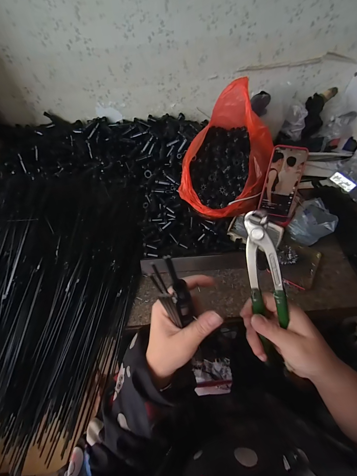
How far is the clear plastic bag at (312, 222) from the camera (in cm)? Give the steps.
Edges: (293, 240), (327, 209)
Real span ≈ 12.0 cm
Span in the image = sqrt((327 - 293)^2 + (240 - 209)^2) = 46 px
Focal length ≈ 210 px
Depth = focal length * real span / span in the image = 210 * 12.0 / 46 = 54.8 cm
